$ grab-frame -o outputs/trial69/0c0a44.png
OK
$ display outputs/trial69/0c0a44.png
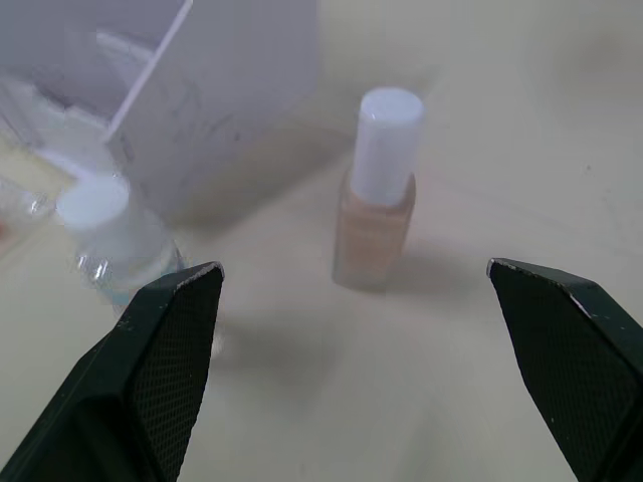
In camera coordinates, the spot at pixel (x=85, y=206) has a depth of 0.123 meters.
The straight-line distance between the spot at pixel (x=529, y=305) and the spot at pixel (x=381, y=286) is 0.130 meters.
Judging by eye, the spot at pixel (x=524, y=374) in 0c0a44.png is 0.086 meters from the camera.
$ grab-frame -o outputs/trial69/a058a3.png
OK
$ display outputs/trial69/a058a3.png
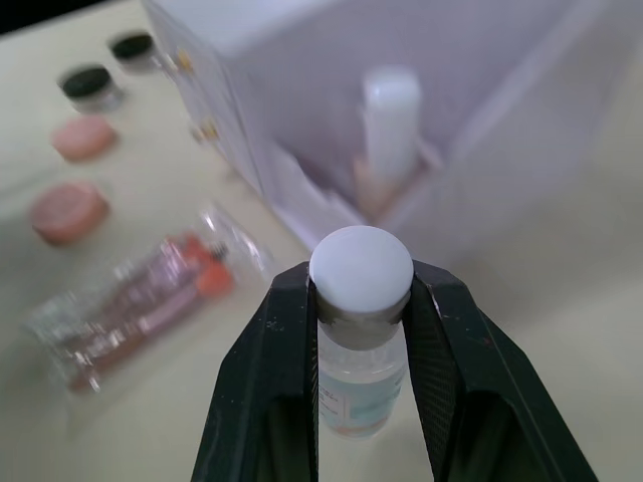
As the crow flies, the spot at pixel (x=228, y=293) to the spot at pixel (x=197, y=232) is 0.063 meters.
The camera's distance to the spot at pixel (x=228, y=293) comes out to 0.249 meters.
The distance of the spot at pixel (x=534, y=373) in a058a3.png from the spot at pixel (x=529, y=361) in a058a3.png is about 0.002 meters.
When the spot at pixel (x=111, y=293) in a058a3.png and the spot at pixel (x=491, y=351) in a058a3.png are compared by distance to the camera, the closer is the spot at pixel (x=491, y=351) in a058a3.png.
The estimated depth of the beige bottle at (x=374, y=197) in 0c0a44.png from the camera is 0.171 meters.
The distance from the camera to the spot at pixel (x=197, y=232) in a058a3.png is 0.287 meters.
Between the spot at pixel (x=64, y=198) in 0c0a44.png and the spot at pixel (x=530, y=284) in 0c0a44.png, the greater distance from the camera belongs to the spot at pixel (x=64, y=198) in 0c0a44.png.
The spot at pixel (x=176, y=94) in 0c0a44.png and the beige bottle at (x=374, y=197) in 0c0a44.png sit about 0.127 meters from each other.
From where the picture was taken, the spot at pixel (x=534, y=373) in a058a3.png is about 0.061 meters away.
